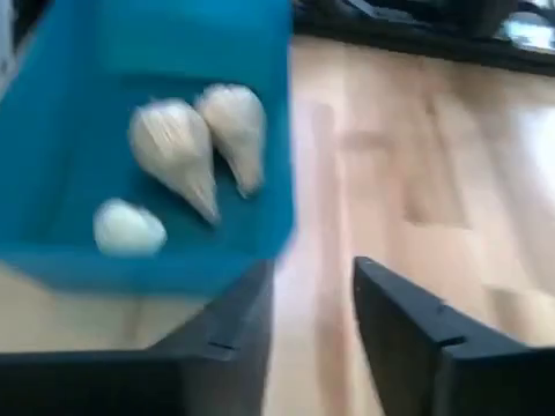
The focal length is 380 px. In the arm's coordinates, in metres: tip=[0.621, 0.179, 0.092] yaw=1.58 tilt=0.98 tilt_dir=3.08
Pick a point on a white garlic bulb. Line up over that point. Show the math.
White garlic bulb: at (229, 105)
Spot straight below the gripper: (285, 354)
Error right in the image ≈ -0.039 m
Error up in the image ≈ 0.127 m
Image right, in the arm's axes = (cos(yaw), sin(yaw)) = (cos(1.58), sin(1.58)) = (-0.009, 1.000)
Image up, in the arm's axes = (-sin(yaw), cos(yaw)) = (-1.000, -0.009)
Move = error right · image right + error up · image up = -0.039 · (-0.009, 1.000) + 0.127 · (-1.000, -0.009) = (-0.127, -0.040) m
Goal = tip + move = (0.621, 0.179) + (-0.127, -0.040) = (0.494, 0.139) m
Distance to move = √((-0.127)² + (-0.040)²) = 0.133 m
Already lined up (within 0.02 m)? 0.133 ≥ 0.02, so no
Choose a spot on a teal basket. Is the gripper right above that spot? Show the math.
Teal basket: at (119, 53)
Spot straight below the gripper: (285, 354)
Error right in the image ≈ -0.117 m
Error up in the image ≈ 0.181 m
Image right, in the arm's axes = (cos(yaw), sin(yaw)) = (cos(1.58), sin(1.58)) = (-0.009, 1.000)
Image up, in the arm's axes = (-sin(yaw), cos(yaw)) = (-1.000, -0.009)
Move = error right · image right + error up · image up = -0.117 · (-0.009, 1.000) + 0.181 · (-1.000, -0.009) = (-0.180, -0.119) m
Goal = tip + move = (0.621, 0.179) + (-0.180, -0.119) = (0.441, 0.060) m
Distance to move = √((-0.180)² + (-0.119)²) = 0.216 m
Lined up (within 0.02 m)? 0.216 ≥ 0.02, so no
